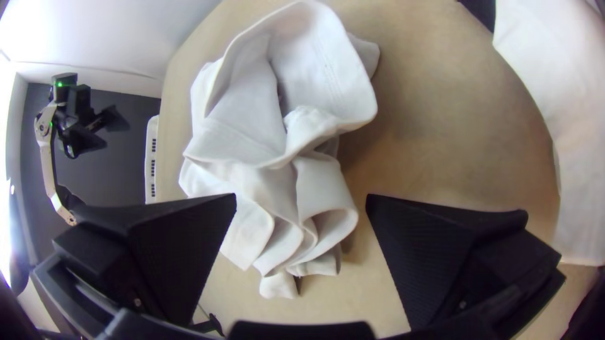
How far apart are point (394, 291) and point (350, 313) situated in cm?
5.1

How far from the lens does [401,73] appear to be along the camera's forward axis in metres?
0.132

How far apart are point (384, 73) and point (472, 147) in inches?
3.12

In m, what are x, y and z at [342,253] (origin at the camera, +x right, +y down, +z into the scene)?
(0.031, 0.087, 0.155)

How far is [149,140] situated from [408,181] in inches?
52.47

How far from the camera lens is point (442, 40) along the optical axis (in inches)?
4.37

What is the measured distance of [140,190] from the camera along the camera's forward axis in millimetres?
1311

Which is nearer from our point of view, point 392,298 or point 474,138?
point 474,138

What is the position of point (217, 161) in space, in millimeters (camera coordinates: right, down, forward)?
(-44, 9, 106)

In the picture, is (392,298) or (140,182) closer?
(392,298)

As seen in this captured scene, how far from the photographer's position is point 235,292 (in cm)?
26.7

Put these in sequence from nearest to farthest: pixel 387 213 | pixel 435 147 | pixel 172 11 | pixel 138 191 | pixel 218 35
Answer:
pixel 387 213 < pixel 435 147 < pixel 218 35 < pixel 172 11 < pixel 138 191

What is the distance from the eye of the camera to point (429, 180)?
0.117 metres

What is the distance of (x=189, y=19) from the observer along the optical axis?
50.6 centimetres

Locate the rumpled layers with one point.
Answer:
[316,233]

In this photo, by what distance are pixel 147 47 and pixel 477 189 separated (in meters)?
1.000

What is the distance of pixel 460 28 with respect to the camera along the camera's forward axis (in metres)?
0.100

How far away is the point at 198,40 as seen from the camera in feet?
1.467
